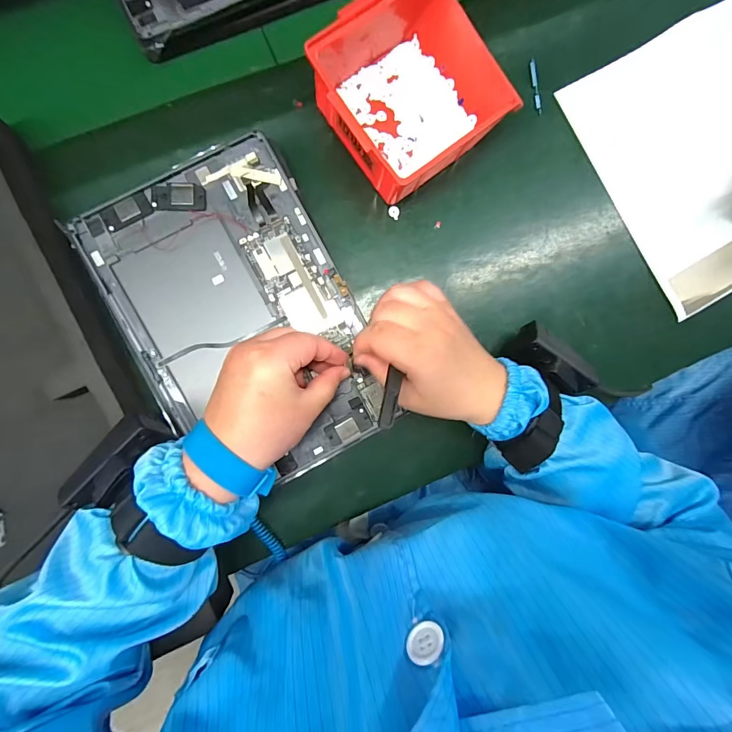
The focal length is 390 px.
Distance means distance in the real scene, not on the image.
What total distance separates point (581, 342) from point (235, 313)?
310mm

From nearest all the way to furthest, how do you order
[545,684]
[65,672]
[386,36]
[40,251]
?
[545,684] < [65,672] < [40,251] < [386,36]

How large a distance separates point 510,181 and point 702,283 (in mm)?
207

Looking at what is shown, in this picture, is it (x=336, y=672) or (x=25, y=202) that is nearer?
(x=336, y=672)

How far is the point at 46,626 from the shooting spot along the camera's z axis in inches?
8.65

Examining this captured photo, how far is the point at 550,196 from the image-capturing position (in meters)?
0.34

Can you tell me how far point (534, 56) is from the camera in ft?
1.09

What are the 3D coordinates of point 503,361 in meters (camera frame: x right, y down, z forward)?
(0.107, -0.004, 0.297)

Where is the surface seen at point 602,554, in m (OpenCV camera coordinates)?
(0.151, 0.120, 0.247)

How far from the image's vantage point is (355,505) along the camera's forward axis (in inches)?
13.86

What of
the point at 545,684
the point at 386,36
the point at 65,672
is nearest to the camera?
the point at 545,684

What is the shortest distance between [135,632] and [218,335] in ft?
0.65

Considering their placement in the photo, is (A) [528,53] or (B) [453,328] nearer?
(B) [453,328]

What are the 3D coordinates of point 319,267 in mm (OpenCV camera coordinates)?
(-37, -81, 311)

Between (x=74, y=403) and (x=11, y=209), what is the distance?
14.8cm

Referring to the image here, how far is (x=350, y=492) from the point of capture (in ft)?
1.15

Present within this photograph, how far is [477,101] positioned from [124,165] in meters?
0.30

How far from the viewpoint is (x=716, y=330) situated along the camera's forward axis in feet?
1.16

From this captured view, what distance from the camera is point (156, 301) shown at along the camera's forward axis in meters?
0.31

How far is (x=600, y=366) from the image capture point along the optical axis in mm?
354

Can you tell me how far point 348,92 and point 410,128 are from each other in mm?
61

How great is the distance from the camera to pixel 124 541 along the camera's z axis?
0.23 m

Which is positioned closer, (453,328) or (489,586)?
(489,586)
